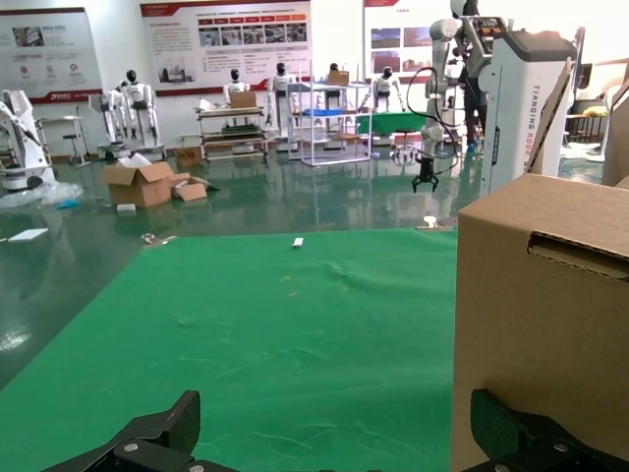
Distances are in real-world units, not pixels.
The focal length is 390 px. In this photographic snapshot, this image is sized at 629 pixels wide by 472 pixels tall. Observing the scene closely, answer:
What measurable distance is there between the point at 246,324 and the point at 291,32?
620.7 centimetres

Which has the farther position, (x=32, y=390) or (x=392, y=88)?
(x=392, y=88)

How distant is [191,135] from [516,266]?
6.49 m

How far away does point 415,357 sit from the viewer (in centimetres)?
49.7

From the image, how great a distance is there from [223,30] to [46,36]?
2.54 m

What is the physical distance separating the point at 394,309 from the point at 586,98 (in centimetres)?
635.4

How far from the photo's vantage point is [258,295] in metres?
0.68

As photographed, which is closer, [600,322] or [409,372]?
[600,322]

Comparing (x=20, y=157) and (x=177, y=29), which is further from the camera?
(x=177, y=29)

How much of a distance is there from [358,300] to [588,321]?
1.636ft

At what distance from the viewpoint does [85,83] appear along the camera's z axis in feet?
18.91

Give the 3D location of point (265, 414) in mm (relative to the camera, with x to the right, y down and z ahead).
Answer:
(-51, 200, 427)

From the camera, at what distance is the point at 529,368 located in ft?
0.57

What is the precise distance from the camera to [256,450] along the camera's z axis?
38.6cm

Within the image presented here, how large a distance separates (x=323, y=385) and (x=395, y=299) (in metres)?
0.22

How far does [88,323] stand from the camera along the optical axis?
626mm

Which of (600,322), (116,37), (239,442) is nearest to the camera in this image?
(600,322)

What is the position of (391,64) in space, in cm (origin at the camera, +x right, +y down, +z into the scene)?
(122.4, -260.2, 588.8)

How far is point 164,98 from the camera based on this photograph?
6.10 meters

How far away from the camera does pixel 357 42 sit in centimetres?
587.8

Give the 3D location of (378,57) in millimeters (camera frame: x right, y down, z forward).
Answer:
(1027, -2704, 5880)

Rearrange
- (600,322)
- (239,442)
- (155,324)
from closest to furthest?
(600,322) < (239,442) < (155,324)

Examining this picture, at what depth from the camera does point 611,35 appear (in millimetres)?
5145
